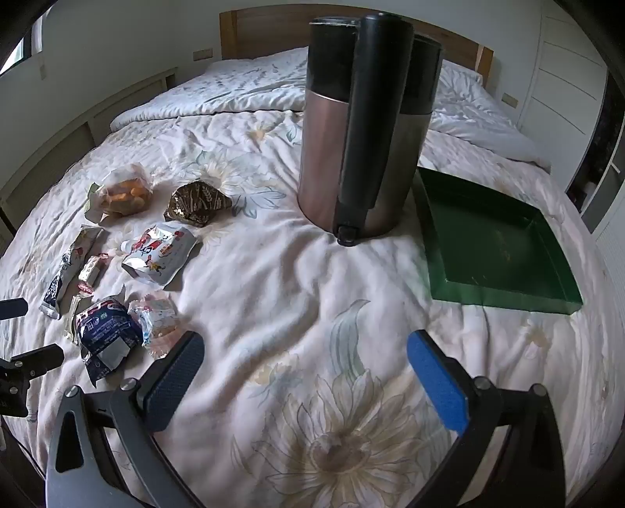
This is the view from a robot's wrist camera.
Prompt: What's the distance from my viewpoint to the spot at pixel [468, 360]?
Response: Approx. 176 mm

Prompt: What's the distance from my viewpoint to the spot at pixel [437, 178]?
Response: Approx. 332 mm

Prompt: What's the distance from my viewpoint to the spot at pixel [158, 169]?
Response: Approx. 370 mm

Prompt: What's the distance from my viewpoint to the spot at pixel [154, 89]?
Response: Approx. 1143 mm

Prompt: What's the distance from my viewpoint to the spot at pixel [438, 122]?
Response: Approx. 544 mm

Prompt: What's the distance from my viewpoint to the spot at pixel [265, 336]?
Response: Approx. 192 mm

